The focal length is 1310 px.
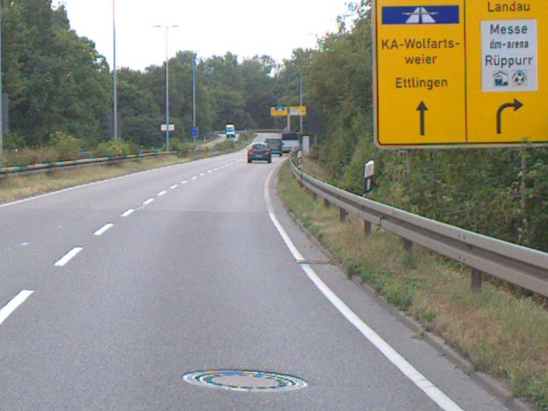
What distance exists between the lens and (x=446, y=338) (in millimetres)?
10885

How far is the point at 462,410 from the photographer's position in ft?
27.4

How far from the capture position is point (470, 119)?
20.1m

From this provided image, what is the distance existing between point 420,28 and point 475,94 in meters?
1.26

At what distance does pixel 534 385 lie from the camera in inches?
329

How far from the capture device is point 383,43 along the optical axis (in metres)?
20.0

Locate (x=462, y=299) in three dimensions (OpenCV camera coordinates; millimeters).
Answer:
(1704, 811, 12190)

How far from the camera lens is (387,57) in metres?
20.0

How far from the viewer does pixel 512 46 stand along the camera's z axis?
65.9ft

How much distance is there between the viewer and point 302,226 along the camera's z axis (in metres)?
26.1

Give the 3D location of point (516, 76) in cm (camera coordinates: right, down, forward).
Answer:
(364, -187, 2014)

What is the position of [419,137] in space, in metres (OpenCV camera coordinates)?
(2.19, -0.99, 20.08)

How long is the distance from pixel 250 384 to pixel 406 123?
1144 cm

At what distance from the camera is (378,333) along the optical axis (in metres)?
11.7
